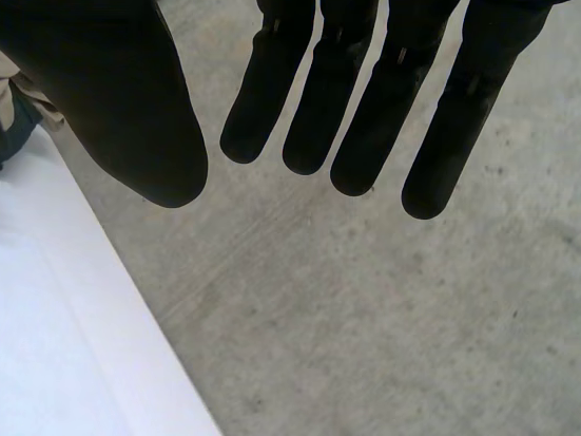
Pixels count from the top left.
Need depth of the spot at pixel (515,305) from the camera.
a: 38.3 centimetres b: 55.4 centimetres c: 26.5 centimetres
b
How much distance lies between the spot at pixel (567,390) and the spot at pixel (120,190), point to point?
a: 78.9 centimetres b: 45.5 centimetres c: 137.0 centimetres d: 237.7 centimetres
a
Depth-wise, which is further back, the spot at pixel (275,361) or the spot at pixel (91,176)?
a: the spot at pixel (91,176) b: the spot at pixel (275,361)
a
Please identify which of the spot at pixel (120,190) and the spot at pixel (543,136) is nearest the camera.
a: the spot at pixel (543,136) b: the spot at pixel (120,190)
a
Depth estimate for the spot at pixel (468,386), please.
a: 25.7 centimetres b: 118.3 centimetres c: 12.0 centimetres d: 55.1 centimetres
d
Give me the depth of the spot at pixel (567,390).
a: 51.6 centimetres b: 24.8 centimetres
a
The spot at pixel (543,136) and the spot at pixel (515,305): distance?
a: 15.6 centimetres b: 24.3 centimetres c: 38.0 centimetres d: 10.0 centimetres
b
